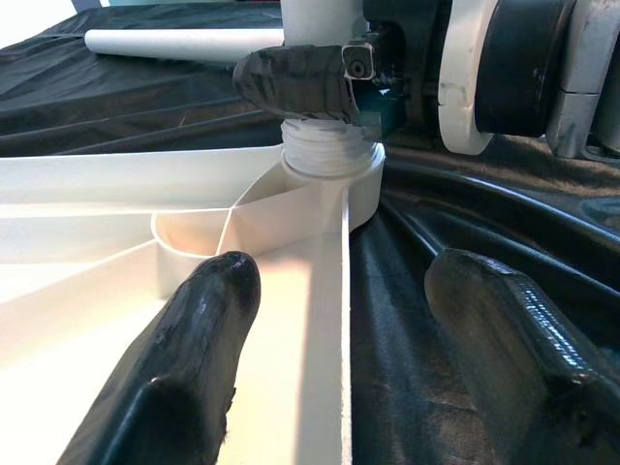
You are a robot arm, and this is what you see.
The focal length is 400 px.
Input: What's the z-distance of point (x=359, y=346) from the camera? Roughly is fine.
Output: 6 inches
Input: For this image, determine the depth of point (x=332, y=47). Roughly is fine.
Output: 5 inches
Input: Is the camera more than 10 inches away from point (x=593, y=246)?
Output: No
